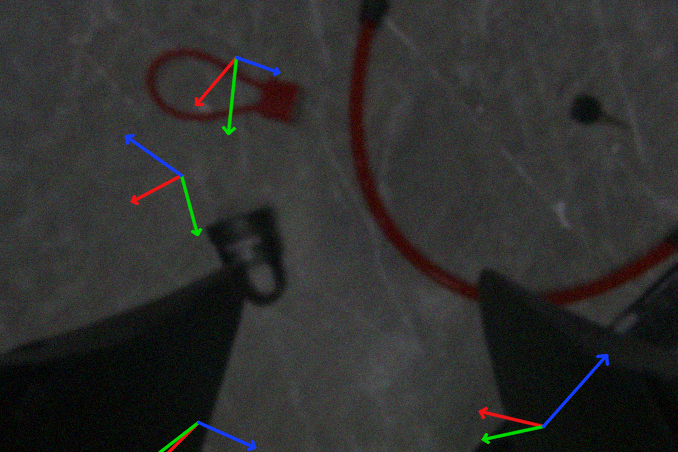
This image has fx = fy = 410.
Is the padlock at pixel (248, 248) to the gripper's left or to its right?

Easy: left.

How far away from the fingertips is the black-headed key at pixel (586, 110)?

roughly 0.345 metres

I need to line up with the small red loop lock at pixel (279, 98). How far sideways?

Something like 0.084 metres left.

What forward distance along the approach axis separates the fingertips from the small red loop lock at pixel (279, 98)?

0.235 metres from the fingertips.

